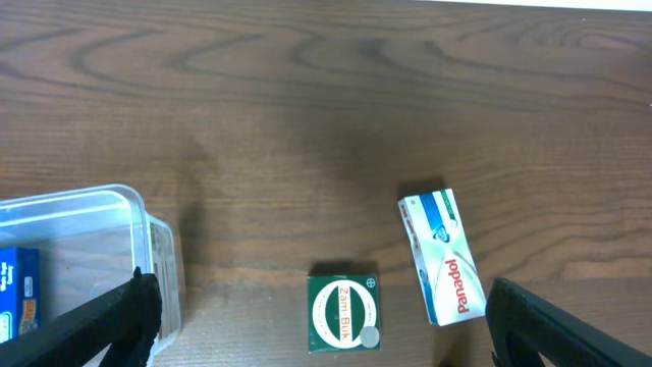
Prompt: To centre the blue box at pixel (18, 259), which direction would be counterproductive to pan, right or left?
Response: right

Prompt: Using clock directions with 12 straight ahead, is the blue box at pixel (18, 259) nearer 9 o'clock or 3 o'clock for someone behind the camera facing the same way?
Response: 9 o'clock

